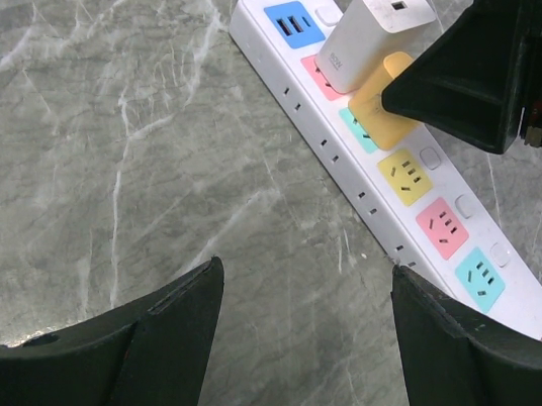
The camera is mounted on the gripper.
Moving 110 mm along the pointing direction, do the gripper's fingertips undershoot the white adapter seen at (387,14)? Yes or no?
yes

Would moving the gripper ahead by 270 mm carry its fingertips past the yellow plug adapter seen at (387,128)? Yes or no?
yes

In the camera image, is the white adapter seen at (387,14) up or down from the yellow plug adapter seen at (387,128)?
up

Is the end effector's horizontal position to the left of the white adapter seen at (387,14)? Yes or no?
yes

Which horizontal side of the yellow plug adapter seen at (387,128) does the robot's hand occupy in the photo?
left

